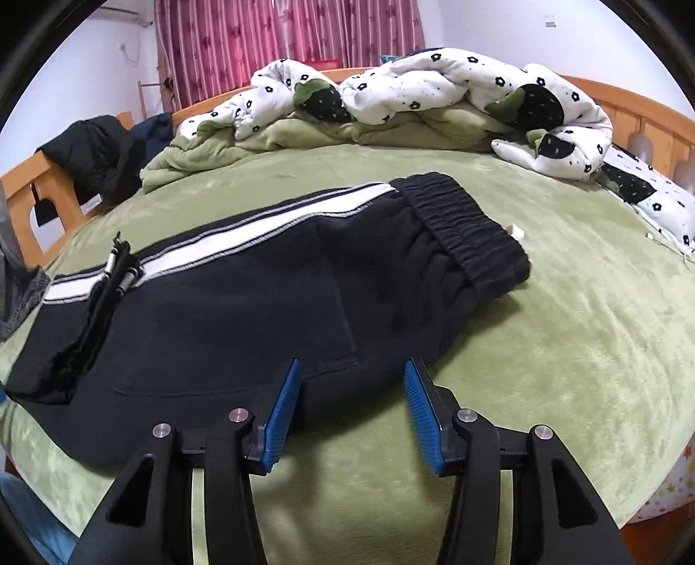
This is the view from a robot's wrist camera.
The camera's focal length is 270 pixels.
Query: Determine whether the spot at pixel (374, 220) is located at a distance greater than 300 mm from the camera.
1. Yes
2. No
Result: 2.
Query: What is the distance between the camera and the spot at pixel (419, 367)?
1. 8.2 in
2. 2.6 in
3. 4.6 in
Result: 3.
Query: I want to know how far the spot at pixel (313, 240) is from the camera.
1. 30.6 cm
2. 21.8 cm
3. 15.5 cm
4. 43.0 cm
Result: 2.
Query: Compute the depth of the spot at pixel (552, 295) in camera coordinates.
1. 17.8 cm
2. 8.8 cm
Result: 1.
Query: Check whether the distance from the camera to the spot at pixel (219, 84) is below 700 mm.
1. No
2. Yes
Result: 1.
